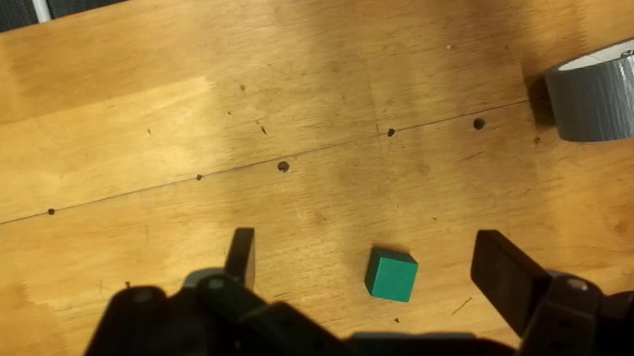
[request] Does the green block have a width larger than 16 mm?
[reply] Yes
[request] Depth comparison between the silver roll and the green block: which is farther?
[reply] The green block
